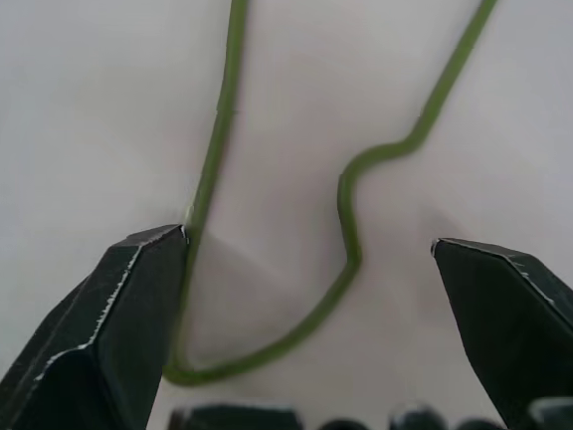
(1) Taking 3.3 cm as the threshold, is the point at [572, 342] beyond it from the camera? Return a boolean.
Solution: true
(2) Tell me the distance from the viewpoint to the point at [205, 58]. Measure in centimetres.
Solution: approx. 11.9 cm
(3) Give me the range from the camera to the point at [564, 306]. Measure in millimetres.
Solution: approx. 63 mm
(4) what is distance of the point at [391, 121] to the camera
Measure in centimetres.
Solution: approx. 12.7 cm
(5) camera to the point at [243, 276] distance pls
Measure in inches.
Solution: approx. 4.6 in
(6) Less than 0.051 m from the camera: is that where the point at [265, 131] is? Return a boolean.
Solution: false
